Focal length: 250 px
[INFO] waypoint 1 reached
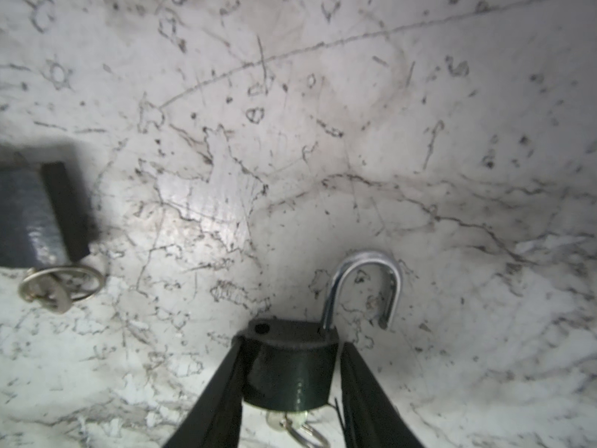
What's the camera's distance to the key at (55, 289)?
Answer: About 8.3cm from the camera.
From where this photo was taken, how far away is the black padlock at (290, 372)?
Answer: I'd estimate 8.3cm.
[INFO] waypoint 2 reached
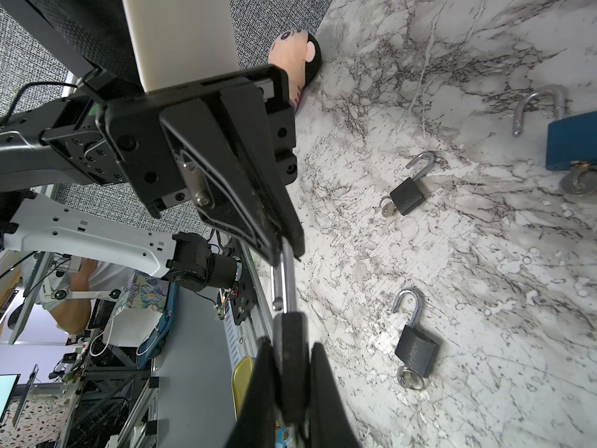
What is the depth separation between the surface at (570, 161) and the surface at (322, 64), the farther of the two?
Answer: Approximately 34.3cm.
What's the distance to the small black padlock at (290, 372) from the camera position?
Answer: About 7.6cm from the camera.
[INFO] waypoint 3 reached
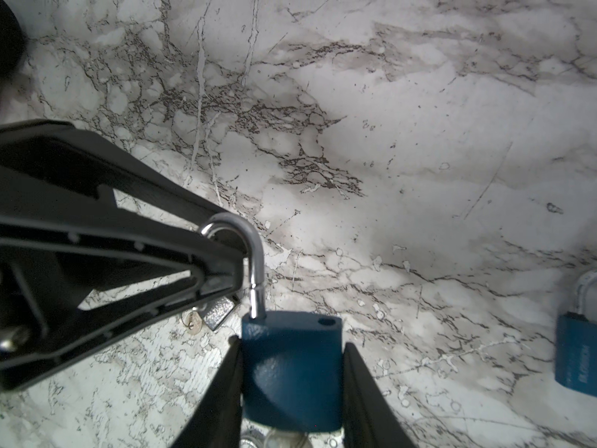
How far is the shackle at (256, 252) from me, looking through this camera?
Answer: Estimated at 9.5cm.
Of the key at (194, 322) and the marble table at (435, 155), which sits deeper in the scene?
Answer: My answer is the key.
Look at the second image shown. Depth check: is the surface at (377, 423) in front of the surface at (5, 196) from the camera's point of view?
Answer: yes
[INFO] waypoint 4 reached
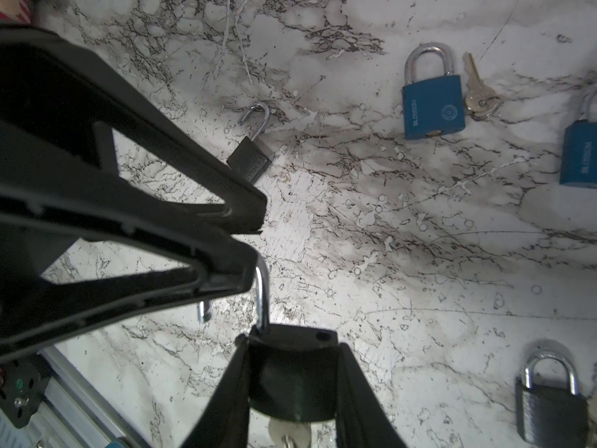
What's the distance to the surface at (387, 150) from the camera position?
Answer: Its depth is about 18.9cm.
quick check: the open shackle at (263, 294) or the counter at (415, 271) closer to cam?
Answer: The open shackle is nearer the lens.
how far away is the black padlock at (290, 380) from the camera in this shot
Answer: It's about 8.3cm away.
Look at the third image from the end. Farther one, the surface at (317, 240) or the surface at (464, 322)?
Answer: The more distant is the surface at (317, 240).
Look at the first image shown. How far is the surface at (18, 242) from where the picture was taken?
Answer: Close to 7.3cm.
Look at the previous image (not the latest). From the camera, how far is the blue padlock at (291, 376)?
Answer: Close to 8.6cm.
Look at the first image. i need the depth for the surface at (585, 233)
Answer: Estimated at 8.2cm.
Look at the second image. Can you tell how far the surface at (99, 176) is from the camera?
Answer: That's 23.4cm.
